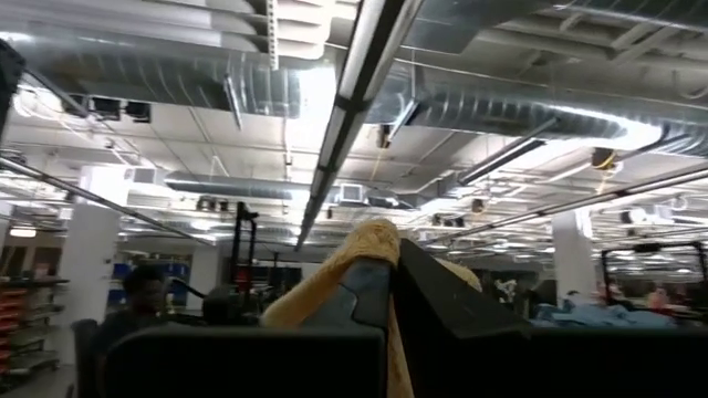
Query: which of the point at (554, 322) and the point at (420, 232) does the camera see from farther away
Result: The point at (420, 232).
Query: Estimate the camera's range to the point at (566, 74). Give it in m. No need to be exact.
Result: Approximately 2.8 m.
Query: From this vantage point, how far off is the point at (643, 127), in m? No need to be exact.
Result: Approximately 2.8 m.
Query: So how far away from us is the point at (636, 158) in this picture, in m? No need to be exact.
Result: Approximately 3.8 m.
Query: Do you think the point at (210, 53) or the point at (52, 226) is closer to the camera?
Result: The point at (210, 53).
